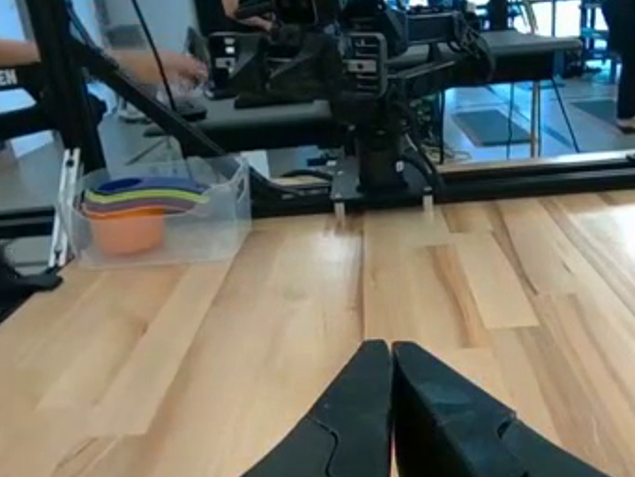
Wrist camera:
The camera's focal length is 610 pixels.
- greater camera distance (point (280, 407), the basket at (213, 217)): the basket at (213, 217)
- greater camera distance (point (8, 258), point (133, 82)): point (8, 258)
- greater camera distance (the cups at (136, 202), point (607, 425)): the cups at (136, 202)
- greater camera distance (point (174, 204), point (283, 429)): point (174, 204)
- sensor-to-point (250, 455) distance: 13.8 inches
